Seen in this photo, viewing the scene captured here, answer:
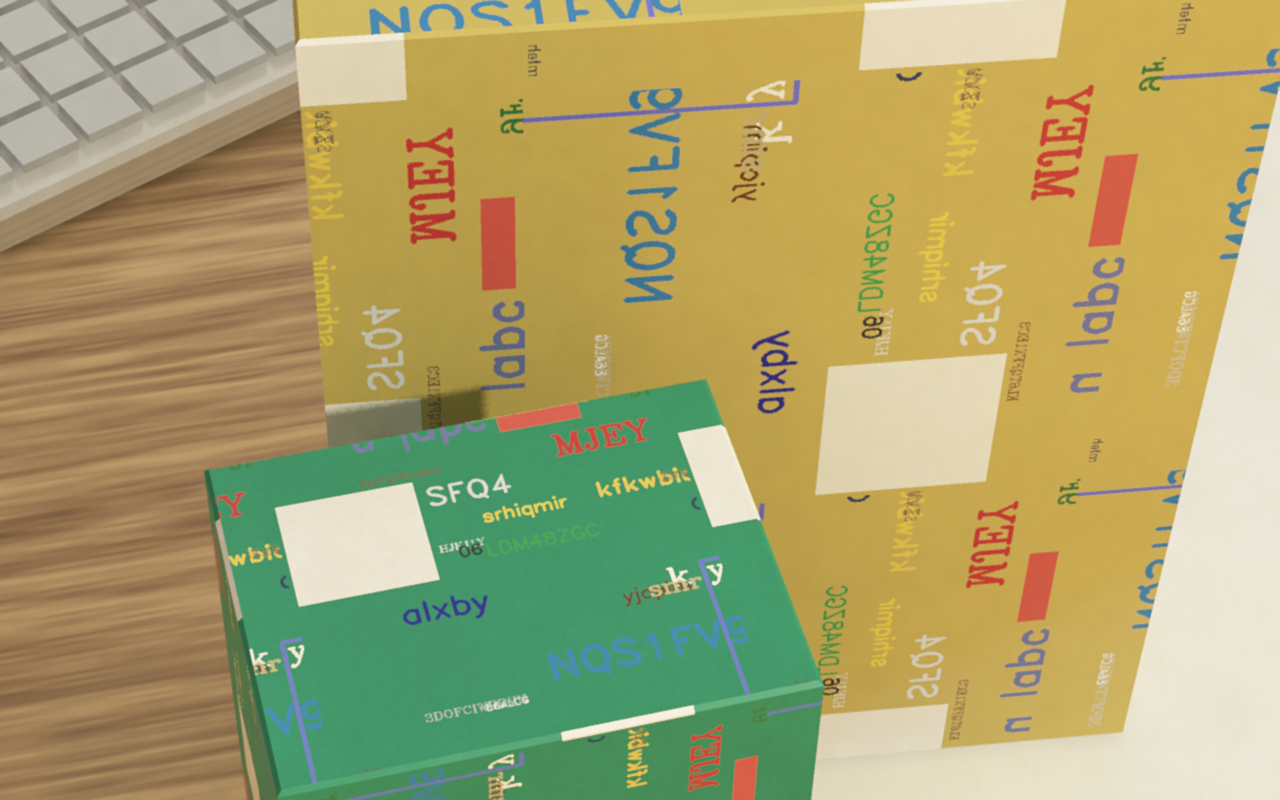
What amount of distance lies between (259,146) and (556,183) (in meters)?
0.285

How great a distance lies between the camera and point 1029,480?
0.593m

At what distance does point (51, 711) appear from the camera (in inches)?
26.06

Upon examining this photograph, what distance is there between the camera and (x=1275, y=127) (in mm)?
799

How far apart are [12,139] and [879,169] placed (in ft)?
1.029

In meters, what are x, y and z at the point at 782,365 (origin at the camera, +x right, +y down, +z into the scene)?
(0.027, -0.006, 0.558)

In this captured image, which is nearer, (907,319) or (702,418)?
(702,418)

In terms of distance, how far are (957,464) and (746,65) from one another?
118mm

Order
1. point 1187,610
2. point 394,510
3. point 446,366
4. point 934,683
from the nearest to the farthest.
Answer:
point 394,510 < point 446,366 < point 934,683 < point 1187,610

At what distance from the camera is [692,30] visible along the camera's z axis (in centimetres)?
49.4

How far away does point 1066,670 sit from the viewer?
2.107 ft

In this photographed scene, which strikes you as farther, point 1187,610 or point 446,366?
point 1187,610

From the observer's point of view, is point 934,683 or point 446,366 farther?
point 934,683

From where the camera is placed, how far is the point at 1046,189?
1.747 feet

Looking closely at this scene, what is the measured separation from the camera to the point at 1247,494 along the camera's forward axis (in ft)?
2.333

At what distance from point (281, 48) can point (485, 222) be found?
0.283 m

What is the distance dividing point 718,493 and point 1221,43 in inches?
4.68

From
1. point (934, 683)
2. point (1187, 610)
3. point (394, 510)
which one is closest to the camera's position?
point (394, 510)

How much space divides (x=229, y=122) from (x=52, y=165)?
0.049 metres

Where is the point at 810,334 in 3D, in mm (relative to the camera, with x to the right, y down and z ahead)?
(32, -12, 553)

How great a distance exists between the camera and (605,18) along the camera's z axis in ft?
1.613

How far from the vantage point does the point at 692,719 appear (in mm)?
457

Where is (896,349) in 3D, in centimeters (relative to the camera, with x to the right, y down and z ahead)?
(4.8, -0.9, 55.9)
